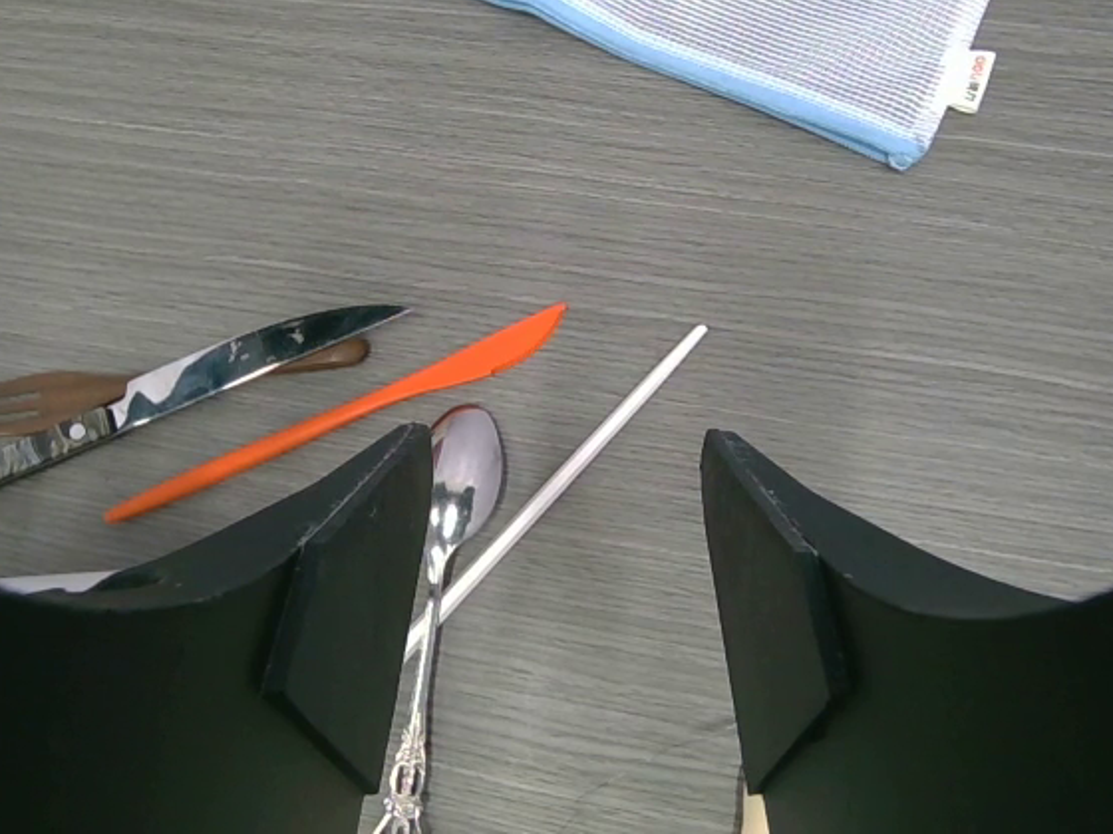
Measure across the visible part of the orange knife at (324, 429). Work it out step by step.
True size ≈ 17.9 cm
Endpoints: (122, 522), (558, 324)
Size in the image = √((558 - 122)² + (522 - 324)²) = 479 px
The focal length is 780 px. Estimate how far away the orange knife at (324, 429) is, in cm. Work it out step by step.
Depth = focal length × true size / size in the image = 780 × 17.9 / 479 = 29.1 cm
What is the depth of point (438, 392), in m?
0.293
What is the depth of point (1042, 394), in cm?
27.6
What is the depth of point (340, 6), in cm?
33.0
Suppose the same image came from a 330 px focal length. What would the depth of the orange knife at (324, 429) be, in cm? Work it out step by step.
Depth = focal length × true size / size in the image = 330 × 17.9 / 479 = 12.3 cm
